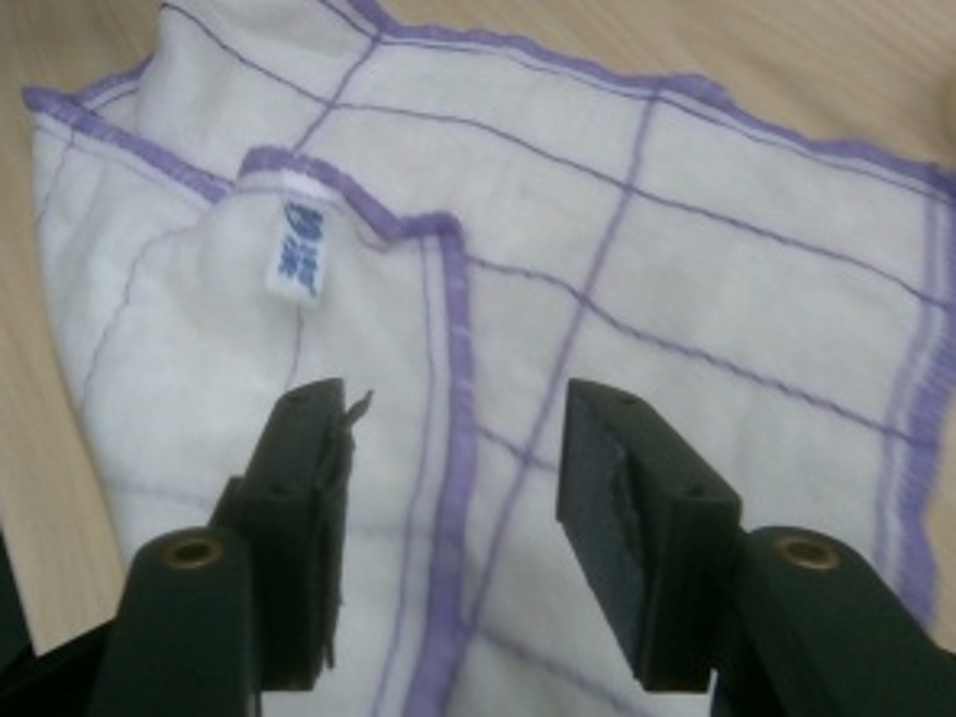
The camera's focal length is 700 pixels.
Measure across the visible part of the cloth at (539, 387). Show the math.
True size ≈ 21.8 cm
Edge pixels: (69, 387), (954, 387)
Size in pixels = 954 - 69 = 885 px
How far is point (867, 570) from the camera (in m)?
0.07
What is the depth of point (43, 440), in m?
0.17
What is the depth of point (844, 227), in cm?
19.1
